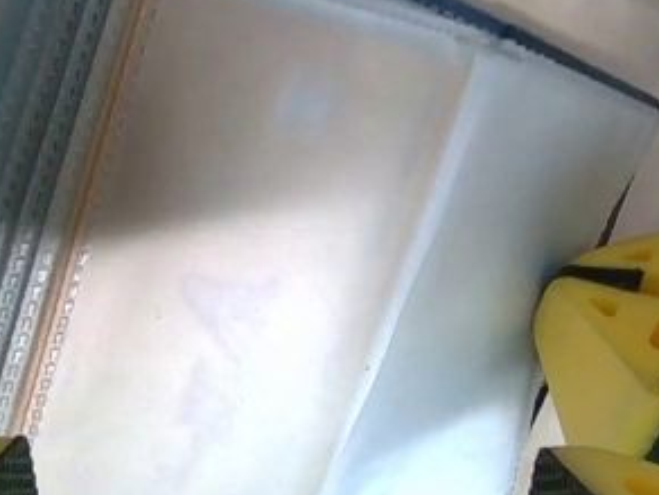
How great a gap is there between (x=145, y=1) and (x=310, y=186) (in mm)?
36

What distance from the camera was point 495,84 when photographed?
13.9 centimetres

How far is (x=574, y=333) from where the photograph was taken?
166mm

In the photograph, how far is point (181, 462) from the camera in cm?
12.5

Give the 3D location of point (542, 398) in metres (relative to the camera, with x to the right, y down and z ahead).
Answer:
(0.046, 0.032, 0.199)

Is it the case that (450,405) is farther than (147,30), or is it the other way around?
(450,405)

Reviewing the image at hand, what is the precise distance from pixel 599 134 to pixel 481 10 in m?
0.042

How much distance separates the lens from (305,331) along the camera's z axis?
0.131 m

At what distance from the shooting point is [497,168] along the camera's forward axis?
0.149 metres

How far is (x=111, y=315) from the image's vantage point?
109 millimetres

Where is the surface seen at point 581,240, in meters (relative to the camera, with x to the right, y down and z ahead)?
(0.050, -0.002, 0.183)

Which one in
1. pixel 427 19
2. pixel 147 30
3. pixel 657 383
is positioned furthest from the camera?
pixel 657 383

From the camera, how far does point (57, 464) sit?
11.2 cm

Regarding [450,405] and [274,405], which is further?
[450,405]

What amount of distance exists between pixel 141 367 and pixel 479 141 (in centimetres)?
6.4

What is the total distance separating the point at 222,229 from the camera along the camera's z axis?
0.373 ft

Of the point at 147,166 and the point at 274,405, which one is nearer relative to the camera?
the point at 147,166

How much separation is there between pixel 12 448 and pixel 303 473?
6.3 cm

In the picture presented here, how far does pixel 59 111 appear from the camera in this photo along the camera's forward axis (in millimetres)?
96

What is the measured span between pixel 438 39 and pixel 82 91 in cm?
5.4

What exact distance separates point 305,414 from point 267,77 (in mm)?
55

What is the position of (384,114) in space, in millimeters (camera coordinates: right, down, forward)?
(8, -19, 124)

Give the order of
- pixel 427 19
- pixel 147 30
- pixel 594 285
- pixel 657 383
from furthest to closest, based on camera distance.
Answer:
pixel 594 285 > pixel 657 383 > pixel 427 19 > pixel 147 30
